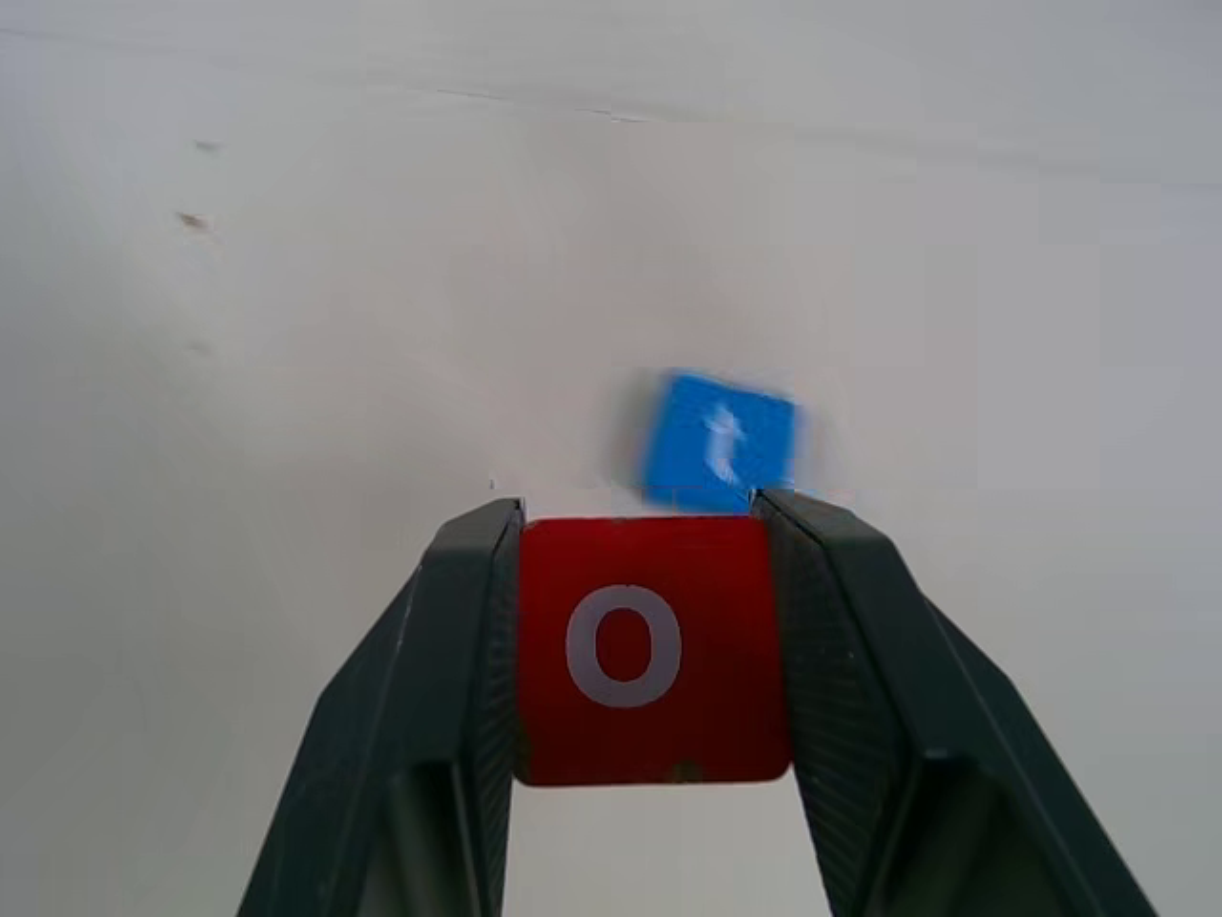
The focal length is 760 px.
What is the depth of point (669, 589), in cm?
9.0
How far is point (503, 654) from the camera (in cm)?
7.7
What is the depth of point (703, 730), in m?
0.085
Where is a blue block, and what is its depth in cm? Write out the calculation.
Pixel: (722, 438)
Endpoints: (655, 433), (789, 469)
Size in pixels = sqrt((789 - 655)^2 + (469 - 433)^2) = 139 px
Physical size: about 3.5 cm
Distance from the camera = focal length * physical size / size in pixels = 760 * 3.5 / 139 = 19.1 cm
